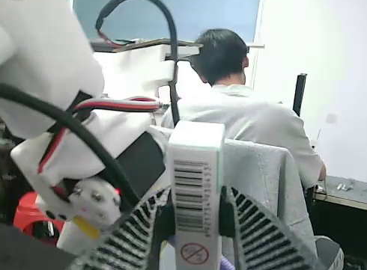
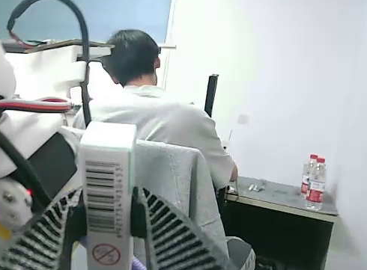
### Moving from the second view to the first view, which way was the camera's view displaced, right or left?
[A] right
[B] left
[B]

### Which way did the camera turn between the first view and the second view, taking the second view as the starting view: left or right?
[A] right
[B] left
[B]

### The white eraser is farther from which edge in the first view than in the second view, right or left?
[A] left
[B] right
[A]

